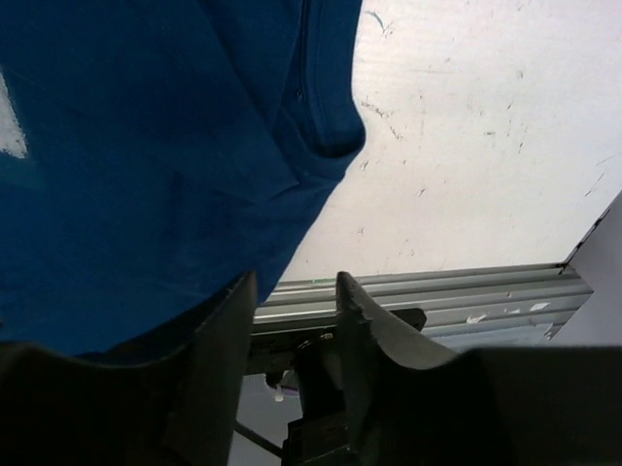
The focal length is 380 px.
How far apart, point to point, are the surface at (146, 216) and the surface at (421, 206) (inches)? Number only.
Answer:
7.2
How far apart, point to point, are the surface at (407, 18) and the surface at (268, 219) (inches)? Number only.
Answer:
5.3
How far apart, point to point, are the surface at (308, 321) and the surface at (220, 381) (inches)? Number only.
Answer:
9.9
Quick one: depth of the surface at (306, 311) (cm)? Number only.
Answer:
32.9
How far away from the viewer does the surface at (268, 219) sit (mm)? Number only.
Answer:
243
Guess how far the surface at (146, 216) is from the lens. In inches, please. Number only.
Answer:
8.9
